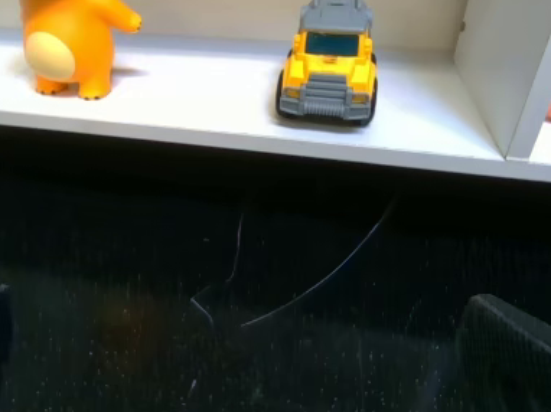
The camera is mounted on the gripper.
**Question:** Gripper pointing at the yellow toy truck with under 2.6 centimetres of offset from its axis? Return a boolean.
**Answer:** false

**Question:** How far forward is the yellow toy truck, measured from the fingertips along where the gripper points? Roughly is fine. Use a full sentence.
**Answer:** The forward offset of the yellow toy truck from the gripper's fingertips along the gripper's pointing direction is 21 centimetres.

